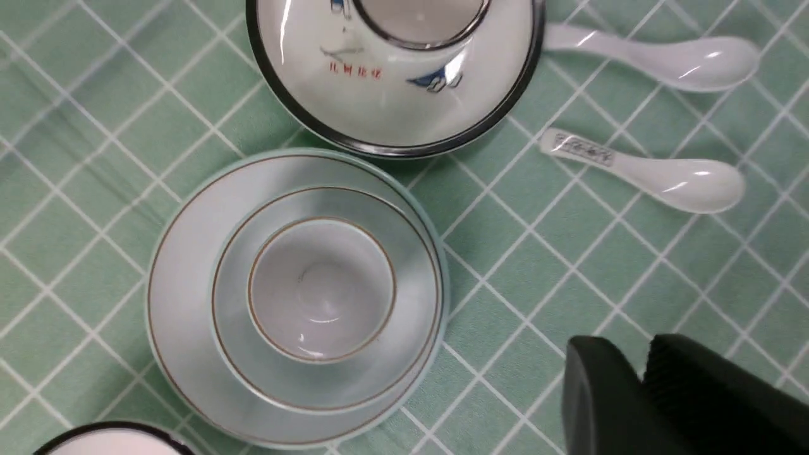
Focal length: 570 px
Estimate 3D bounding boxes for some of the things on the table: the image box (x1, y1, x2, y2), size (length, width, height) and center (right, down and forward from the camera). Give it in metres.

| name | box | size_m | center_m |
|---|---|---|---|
| white ceramic spoon | [540, 128, 745, 214] | [0.129, 0.036, 0.027] | [0.155, -0.037, 0.381] |
| white ceramic spoon | [543, 24, 760, 92] | [0.142, 0.034, 0.023] | [0.169, -0.118, 0.395] |

